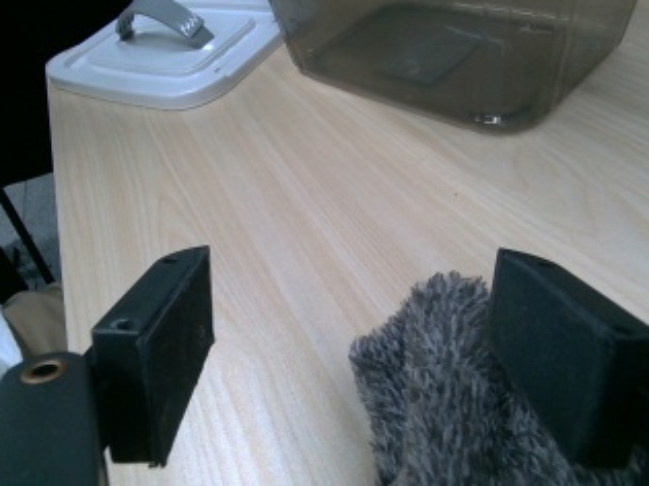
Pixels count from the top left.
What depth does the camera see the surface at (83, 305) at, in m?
0.233 m

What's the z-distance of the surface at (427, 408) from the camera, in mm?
111 mm

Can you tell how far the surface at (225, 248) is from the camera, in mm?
239 mm

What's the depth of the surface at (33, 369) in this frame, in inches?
2.5 in

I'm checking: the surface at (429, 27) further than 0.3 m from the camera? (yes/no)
no

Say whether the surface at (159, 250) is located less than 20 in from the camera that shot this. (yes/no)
yes

